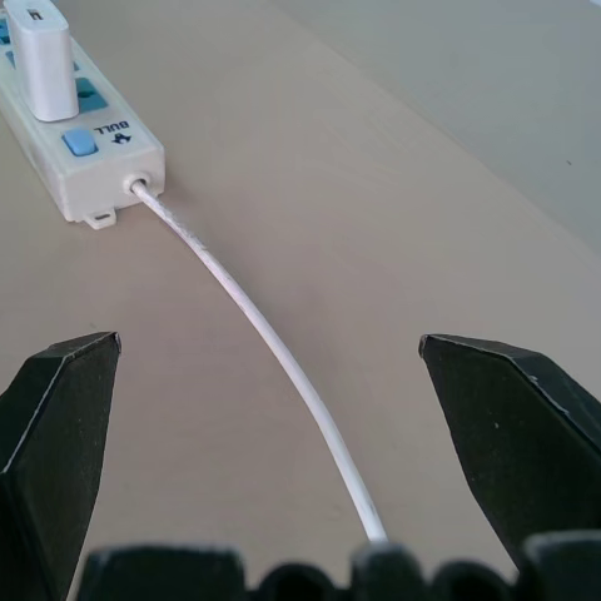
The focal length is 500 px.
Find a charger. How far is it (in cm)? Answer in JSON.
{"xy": [40, 60], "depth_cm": 23.4}
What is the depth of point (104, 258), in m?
0.265
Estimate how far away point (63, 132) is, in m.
0.258
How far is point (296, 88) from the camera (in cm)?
40.0
